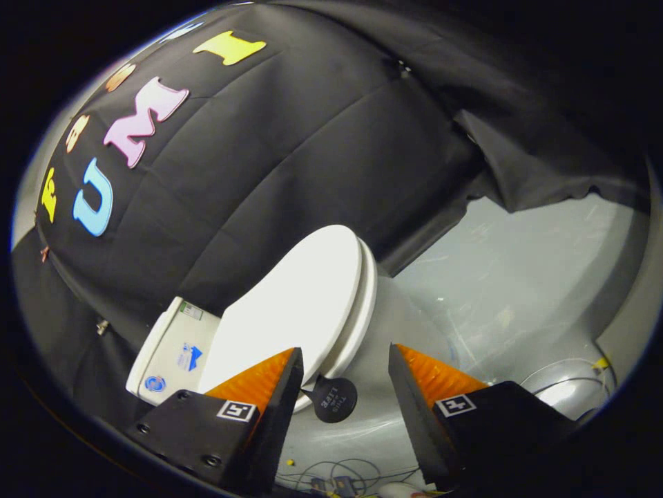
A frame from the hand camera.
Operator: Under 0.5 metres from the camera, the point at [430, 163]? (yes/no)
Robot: no
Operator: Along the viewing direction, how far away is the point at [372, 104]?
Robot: ~0.578 metres
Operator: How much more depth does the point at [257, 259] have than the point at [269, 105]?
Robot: ~0.218 metres
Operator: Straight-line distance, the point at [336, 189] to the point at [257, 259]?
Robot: ~0.378 metres
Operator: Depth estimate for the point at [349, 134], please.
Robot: ~0.621 metres
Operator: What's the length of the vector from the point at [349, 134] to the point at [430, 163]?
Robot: ~0.315 metres
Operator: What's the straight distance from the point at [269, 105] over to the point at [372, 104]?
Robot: ~0.321 metres
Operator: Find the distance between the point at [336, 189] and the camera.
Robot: ~0.700 metres
